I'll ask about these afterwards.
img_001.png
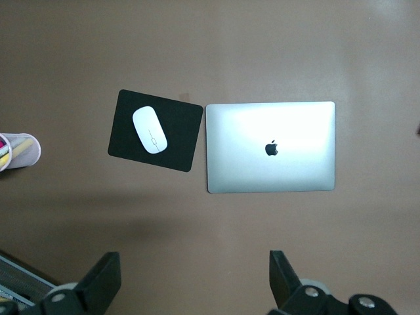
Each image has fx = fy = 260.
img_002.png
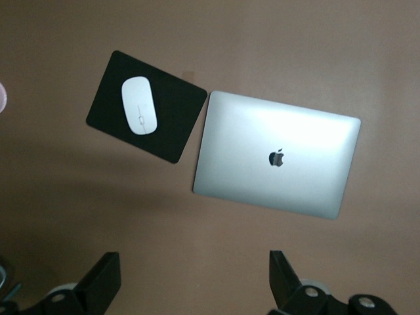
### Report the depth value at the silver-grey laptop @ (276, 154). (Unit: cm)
Roughly 51.0 cm.

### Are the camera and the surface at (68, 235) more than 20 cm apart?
Yes.

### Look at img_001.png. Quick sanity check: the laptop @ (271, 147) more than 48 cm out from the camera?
Yes.

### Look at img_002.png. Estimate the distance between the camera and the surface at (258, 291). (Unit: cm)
Roughly 55.0 cm.

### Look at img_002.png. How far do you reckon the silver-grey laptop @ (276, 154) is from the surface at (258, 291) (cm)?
Roughly 30.0 cm.

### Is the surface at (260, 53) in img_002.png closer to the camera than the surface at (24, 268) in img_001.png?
Yes.

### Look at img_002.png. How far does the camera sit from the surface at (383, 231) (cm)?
Roughly 52.9 cm.

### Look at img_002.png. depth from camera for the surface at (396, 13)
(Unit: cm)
Roughly 48.1 cm.

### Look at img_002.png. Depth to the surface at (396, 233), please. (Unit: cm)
Roughly 52.9 cm.

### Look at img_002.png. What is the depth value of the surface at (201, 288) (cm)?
Roughly 55.2 cm.

